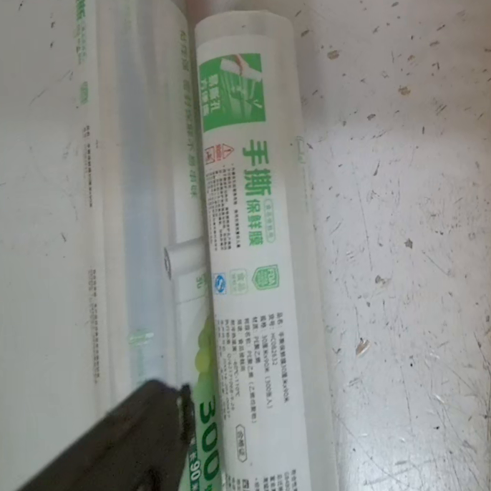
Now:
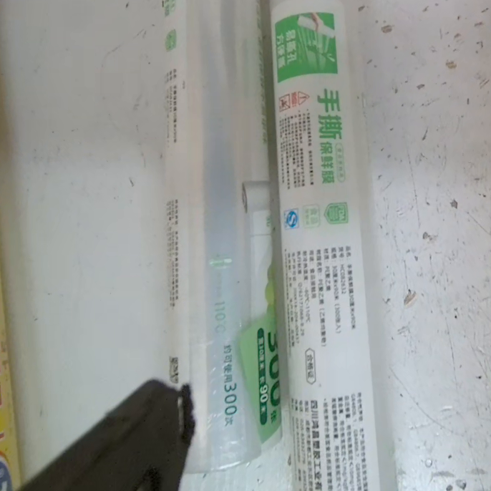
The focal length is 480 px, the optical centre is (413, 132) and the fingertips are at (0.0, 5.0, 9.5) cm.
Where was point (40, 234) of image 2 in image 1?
out of view
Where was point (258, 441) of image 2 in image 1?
out of view
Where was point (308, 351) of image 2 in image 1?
[239, 427]
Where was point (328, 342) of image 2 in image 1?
[259, 418]
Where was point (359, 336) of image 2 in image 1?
[293, 409]
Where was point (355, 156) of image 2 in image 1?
[287, 211]
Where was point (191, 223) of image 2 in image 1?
[110, 295]
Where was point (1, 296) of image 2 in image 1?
out of view
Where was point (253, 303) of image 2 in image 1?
[180, 376]
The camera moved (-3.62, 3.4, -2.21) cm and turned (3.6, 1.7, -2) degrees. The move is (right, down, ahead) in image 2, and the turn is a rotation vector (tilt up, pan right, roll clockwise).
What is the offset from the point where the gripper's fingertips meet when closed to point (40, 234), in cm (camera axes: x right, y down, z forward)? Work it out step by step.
In image 1: out of view, so can't triangulate
Estimated depth ≈ 24.9 cm
Right of the camera ≈ -19.4 cm
Down from the camera ≈ 4.9 cm
Offset = (right, down, depth) - fingertips = (-19.4, 4.9, 24.9) - (0.0, 5.0, 9.5) = (-19.4, -0.1, 15.4) cm
Would closing now pinch that exact spot? no
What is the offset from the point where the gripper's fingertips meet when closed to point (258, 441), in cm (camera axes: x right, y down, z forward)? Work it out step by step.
In image 1: out of view, so can't triangulate
Estimated depth ≈ 20.6 cm
Right of the camera ≈ -6.7 cm
Down from the camera ≈ 12.4 cm
Offset = (right, down, depth) - fingertips = (-6.7, 12.4, 20.6) - (0.0, 5.0, 9.5) = (-6.7, 7.4, 11.1) cm
Would closing now pinch that exact spot? no
